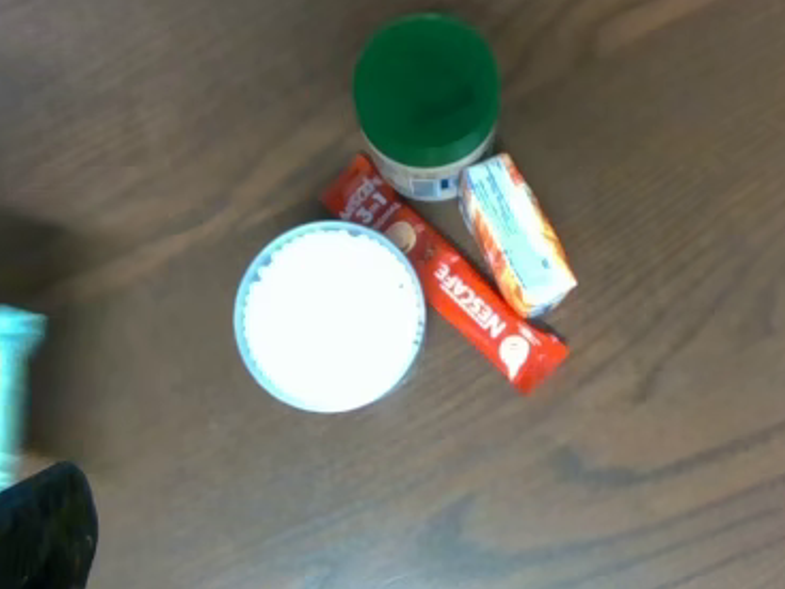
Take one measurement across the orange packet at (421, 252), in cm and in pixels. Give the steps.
Actual size: about 15.5 cm
Endpoints: (341, 176), (550, 374)
Size in pixels = sqrt((550 - 341)^2 + (374 - 176)^2) = 288 px
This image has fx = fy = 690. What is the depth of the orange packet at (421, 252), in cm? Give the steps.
Distance = focal length * actual size / size in pixels = 690 * 15.5 / 288 = 37.1 cm
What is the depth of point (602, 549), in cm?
34.5
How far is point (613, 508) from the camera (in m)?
0.348
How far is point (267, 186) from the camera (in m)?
0.387
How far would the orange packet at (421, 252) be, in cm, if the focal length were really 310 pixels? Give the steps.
Distance = focal length * actual size / size in pixels = 310 * 15.5 / 288 = 16.7 cm
